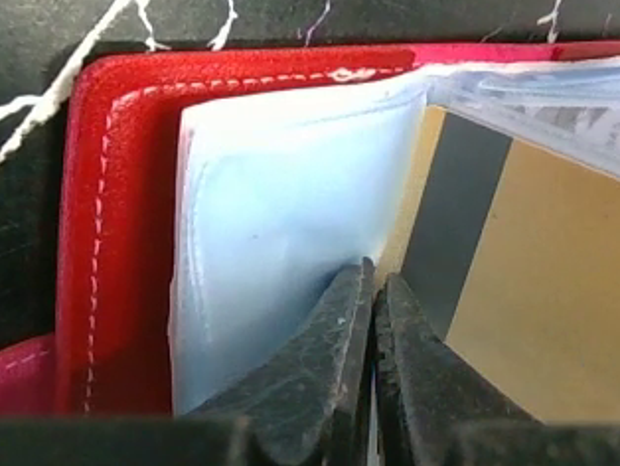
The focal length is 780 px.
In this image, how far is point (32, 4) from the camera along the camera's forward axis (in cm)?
8.7

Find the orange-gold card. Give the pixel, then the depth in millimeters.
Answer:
(583, 287), 127 millimeters

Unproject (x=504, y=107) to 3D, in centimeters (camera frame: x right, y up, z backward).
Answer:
(3.5, 2.2, -13.5)

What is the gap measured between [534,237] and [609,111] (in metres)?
0.056

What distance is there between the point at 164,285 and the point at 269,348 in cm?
2.7

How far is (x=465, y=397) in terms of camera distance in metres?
0.085

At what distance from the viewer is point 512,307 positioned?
0.137m

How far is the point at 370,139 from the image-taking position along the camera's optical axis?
12.8 centimetres

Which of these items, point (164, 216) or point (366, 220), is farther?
point (366, 220)

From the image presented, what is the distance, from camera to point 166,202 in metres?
0.107

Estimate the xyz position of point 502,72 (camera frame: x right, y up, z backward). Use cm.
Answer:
(3.7, 3.1, -14.4)

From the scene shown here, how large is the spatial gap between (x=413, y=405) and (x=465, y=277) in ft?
0.209

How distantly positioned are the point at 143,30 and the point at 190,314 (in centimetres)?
4.1

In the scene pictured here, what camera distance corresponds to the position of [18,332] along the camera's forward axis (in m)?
0.110

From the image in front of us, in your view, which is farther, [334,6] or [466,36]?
[466,36]

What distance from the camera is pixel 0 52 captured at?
8.8 centimetres

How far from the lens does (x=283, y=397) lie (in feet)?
0.281
